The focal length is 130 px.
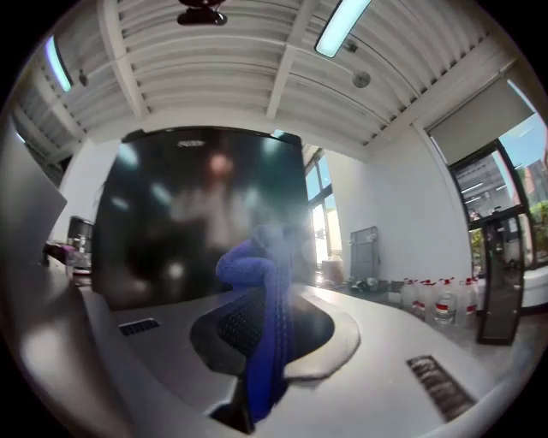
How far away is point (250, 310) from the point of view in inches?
2.92

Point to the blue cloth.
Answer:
(276, 328)

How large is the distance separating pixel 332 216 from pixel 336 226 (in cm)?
35.3

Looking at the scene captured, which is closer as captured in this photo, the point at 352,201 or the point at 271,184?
the point at 271,184

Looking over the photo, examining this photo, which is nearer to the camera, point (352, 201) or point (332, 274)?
point (352, 201)

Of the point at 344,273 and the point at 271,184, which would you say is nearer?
the point at 271,184

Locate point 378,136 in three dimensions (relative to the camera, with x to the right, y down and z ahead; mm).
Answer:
(1854, -1561, 1791)

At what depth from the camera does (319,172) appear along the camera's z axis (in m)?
4.370

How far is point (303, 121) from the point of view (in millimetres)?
1718

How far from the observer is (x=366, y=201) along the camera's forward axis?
2.227 m

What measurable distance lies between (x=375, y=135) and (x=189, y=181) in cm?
297.1

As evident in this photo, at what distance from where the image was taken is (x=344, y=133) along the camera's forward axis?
6.247ft

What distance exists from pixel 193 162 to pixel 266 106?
1982 millimetres

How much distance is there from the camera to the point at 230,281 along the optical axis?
3.84 inches

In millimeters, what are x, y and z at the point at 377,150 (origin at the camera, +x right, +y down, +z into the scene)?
(1831, -1286, 1876)

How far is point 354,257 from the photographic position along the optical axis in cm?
239.4

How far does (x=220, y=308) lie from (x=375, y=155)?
2.917m

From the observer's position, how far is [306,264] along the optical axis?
0.187 m
